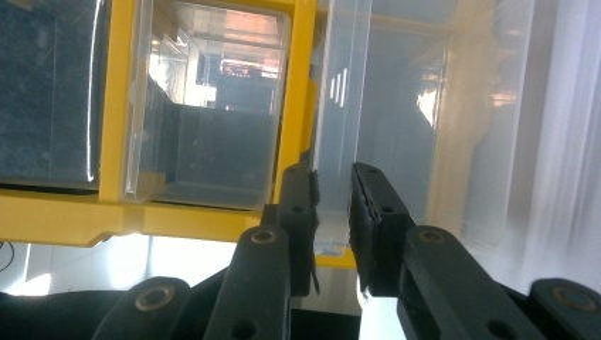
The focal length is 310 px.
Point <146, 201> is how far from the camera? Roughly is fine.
Approximately 17 centimeters.
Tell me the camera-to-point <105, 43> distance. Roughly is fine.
Approximately 16 centimeters.
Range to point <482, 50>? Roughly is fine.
Approximately 17 centimeters.
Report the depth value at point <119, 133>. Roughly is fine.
Approximately 16 centimeters.
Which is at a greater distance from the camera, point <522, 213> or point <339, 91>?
Point <522, 213>.
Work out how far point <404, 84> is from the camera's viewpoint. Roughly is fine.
Approximately 19 centimeters.
